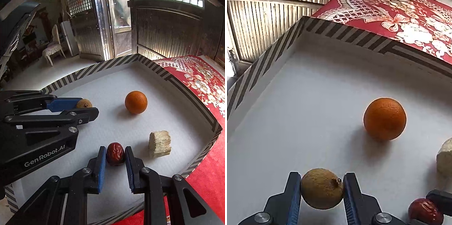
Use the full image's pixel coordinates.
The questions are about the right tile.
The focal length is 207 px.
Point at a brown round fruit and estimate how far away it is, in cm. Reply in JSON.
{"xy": [322, 188], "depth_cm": 10.7}
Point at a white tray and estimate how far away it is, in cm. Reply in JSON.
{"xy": [324, 119], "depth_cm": 16.9}
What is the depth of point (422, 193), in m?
0.14
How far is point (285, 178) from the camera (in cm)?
14.2
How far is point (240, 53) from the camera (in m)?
1.13
